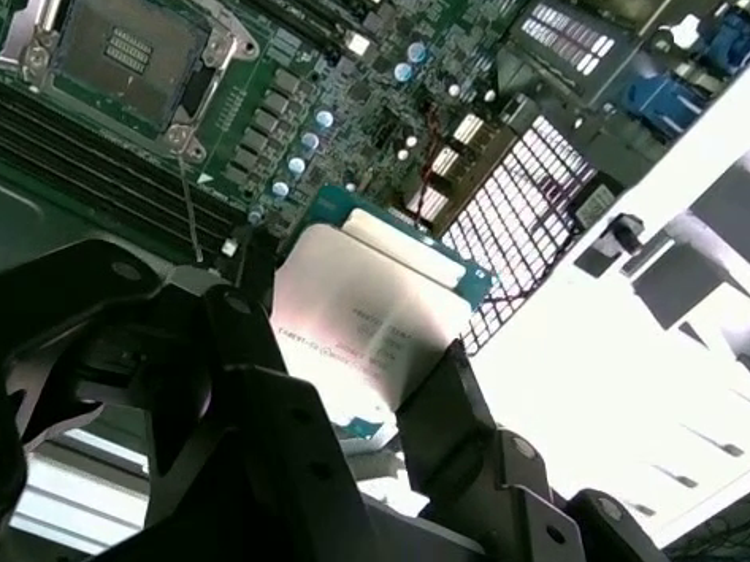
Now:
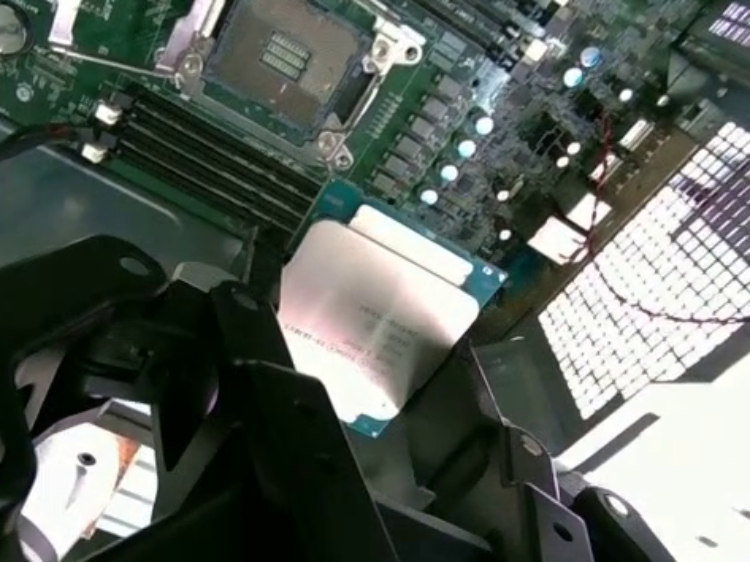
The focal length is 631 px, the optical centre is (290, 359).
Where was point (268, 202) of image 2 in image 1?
[130, 194]
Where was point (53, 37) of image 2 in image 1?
out of view
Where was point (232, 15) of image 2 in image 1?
[72, 9]
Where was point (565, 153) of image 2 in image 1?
[404, 146]
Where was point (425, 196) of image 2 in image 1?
[277, 188]
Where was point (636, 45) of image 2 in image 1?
[463, 42]
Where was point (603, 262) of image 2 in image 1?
hidden
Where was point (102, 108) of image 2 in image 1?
out of view
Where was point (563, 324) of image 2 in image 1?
hidden
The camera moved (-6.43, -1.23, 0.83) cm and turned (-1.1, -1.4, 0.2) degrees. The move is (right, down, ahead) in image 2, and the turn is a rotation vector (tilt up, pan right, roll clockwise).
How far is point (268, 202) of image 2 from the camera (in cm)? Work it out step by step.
Match in image 1: (130, 194)
Lens distortion: small
With the camera's turn undone = (130, 194) rotated by (1.1, 1.4, -0.2) degrees = (145, 183)
Parallax in x = 145 - 268 = -123 px
Pixels from centre = 145 - 290 = -145 px
Depth = (focal length × move right - pixels from centre × move ahead) / parallax = (631 × (-6.43) - (-145) × 0.83) / (-123) = (-4057.33 - (-120.35)) / (-123) = -3936.98 / (-123) = 32.0 cm
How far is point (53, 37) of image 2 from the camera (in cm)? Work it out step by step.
Match in image 1: out of view, so can't triangulate
Estimated depth ≈ 22.6 cm
